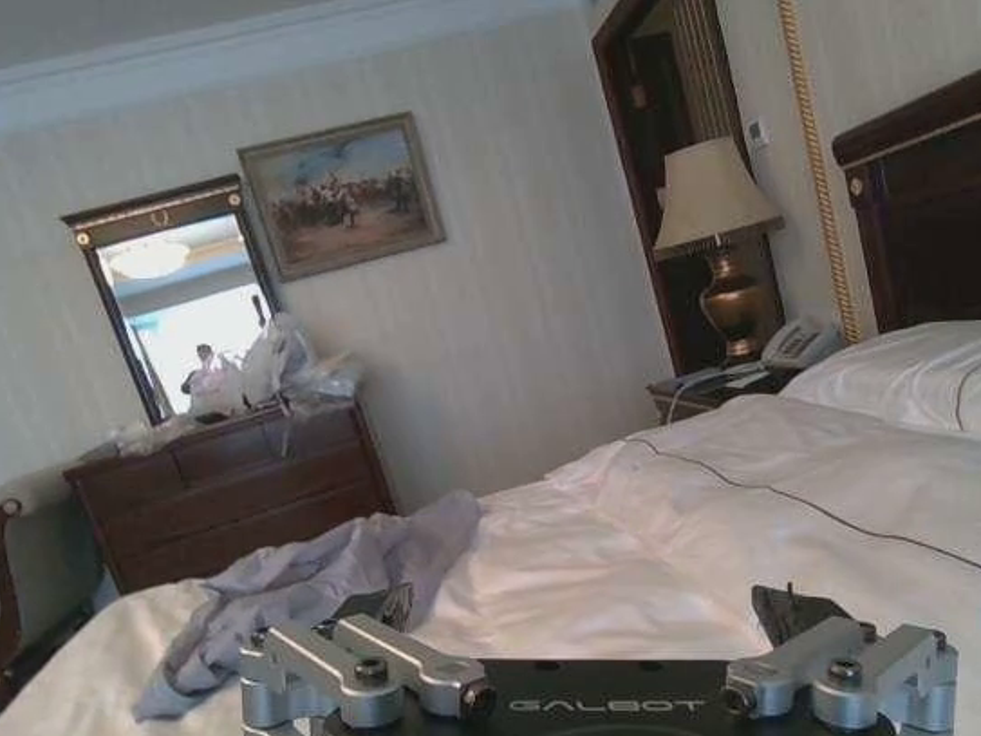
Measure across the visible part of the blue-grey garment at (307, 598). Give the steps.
Actual size ≈ 56.3 cm
Endpoints: (164, 654), (476, 534)
Apparent size = √((476 − 164)² + (654 − 534)²) = 334 px
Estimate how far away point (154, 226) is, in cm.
309.7
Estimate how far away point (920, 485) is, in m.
0.810
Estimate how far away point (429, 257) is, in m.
3.423
